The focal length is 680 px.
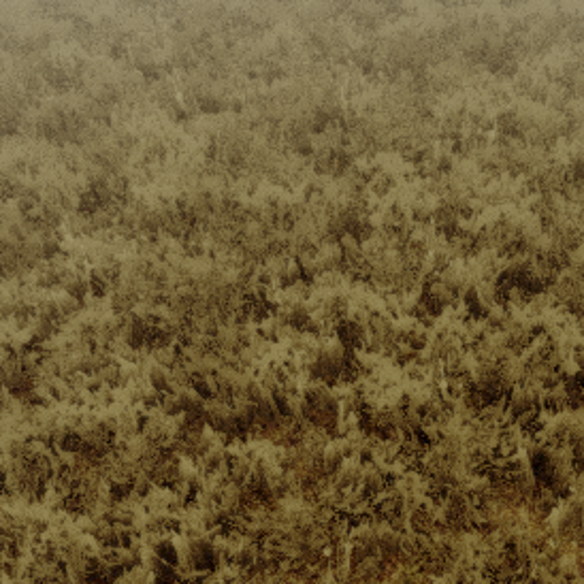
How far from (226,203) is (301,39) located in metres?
3.52

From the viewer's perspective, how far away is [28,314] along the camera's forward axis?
524 centimetres

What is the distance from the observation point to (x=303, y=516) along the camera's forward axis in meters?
3.50

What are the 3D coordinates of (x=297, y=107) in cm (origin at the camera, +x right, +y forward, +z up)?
(11, 695, 181)

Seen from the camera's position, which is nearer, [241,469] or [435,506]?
[435,506]

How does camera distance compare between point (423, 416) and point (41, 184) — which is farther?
point (41, 184)

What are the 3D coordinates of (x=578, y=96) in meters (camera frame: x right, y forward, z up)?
(3.14, 7.14, 2.11)

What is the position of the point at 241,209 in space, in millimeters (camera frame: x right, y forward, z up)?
(-383, 6085, 695)

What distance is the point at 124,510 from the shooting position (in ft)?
12.5

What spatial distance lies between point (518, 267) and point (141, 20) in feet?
20.6

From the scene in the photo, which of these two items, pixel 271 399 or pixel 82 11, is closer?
pixel 271 399

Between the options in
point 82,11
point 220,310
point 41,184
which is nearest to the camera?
point 220,310

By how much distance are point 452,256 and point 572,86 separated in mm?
3497

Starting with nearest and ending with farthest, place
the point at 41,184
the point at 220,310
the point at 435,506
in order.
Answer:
1. the point at 435,506
2. the point at 220,310
3. the point at 41,184

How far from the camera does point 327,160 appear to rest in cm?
693

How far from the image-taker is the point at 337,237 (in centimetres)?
606

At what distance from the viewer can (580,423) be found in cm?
389

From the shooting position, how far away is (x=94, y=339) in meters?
5.07

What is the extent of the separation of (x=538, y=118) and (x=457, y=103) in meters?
0.83

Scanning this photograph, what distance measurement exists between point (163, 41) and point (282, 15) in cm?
152

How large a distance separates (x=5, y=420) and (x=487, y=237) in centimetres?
392

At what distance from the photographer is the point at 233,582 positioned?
11.2ft

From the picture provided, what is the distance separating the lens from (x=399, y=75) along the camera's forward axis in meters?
7.91
